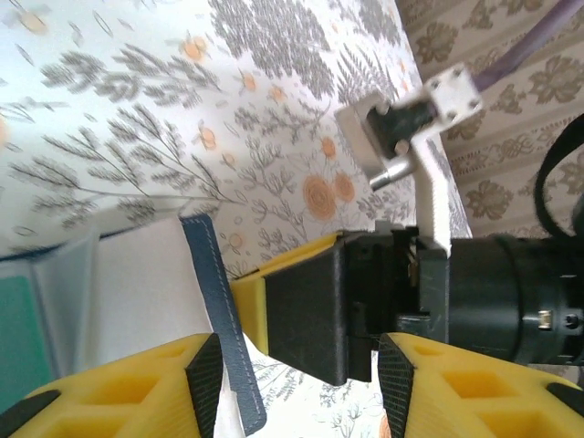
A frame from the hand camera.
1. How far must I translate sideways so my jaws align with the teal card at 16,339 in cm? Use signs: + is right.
-10.4
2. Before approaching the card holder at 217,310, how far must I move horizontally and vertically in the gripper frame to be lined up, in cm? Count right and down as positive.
-3.7, 3.5
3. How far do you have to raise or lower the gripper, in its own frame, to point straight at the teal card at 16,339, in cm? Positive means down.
2.5
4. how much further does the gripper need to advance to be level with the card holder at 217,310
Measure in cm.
5.7
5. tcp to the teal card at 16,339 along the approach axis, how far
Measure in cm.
2.7
